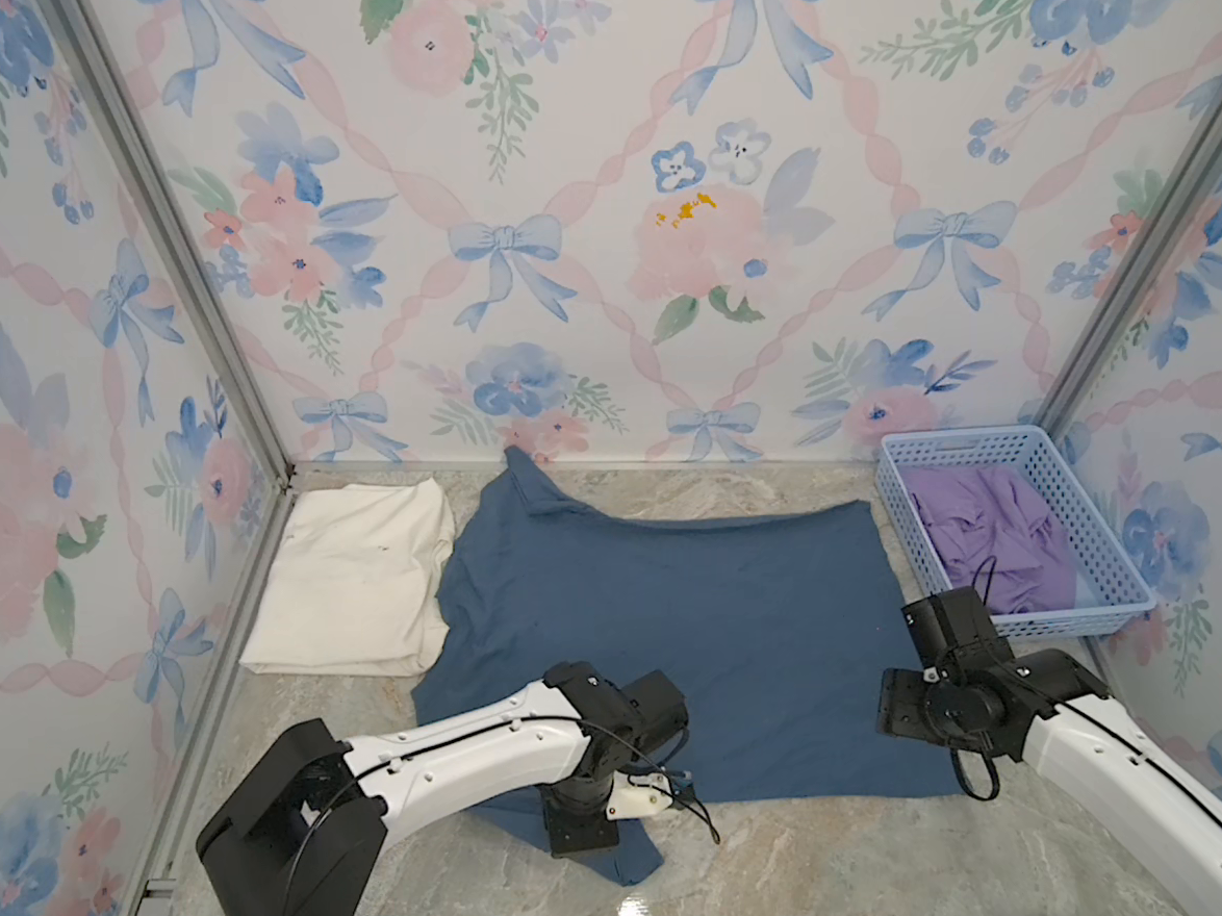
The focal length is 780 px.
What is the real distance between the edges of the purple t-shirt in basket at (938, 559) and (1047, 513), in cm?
20.7
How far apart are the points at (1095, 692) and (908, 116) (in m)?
0.659
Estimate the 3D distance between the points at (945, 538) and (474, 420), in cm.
71.1
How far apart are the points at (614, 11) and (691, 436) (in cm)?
59.0
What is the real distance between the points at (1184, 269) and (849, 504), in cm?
48.9
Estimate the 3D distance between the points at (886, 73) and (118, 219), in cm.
86.3
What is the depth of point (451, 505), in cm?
118.2
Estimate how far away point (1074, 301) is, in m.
1.037
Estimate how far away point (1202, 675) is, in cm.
90.3
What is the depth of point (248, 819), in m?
0.464
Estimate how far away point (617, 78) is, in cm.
84.1
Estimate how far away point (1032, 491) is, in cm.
116.6
